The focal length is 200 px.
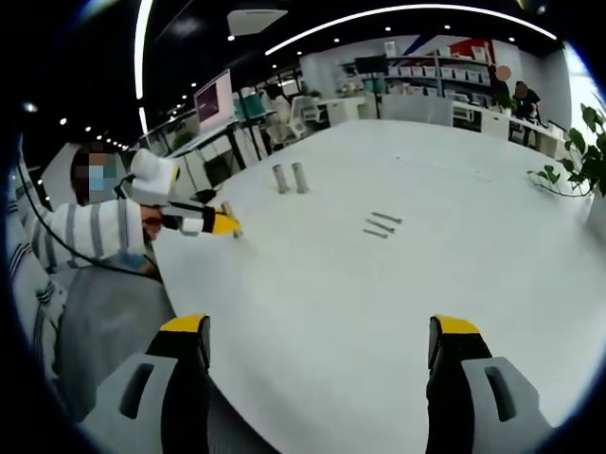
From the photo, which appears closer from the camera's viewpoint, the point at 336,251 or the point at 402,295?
the point at 402,295

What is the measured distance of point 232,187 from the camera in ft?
1.848

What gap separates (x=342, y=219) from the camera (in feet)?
1.056

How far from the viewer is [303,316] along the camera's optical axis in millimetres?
204

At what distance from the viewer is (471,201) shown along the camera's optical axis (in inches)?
11.11

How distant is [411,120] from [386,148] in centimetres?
57.4

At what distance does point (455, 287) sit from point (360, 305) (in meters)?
0.116

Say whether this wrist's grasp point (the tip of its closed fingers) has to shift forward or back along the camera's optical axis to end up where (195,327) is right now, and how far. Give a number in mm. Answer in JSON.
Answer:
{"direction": "back", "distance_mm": 45}

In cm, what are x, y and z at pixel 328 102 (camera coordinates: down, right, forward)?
(-224.8, 26.4, 300.4)

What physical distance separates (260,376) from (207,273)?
0.634ft

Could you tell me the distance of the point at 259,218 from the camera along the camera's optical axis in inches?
15.13

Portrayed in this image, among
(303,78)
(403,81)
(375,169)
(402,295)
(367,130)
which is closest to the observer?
(402,295)

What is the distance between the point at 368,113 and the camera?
3.359 m

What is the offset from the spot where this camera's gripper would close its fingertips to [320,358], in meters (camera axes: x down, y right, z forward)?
(0.061, 0.003, 0.037)

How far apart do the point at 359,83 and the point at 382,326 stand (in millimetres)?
4984

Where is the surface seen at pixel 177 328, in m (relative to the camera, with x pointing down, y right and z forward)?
(0.050, -0.069, 0.076)

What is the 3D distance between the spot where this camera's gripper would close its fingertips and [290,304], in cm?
10.3

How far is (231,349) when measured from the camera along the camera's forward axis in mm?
183

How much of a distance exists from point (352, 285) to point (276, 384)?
138 millimetres

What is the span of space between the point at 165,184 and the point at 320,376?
292mm

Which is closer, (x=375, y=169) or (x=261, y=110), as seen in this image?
(x=375, y=169)

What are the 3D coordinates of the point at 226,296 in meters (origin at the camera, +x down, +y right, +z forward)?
(0.090, -0.117, 0.245)

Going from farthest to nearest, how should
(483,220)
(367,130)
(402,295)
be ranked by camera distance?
(367,130), (483,220), (402,295)

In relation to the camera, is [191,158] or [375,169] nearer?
[375,169]

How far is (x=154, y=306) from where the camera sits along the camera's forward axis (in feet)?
0.758

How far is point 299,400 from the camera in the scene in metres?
0.132

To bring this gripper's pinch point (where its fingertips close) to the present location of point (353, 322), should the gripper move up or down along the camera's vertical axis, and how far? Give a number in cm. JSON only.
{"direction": "down", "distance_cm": 3.2}
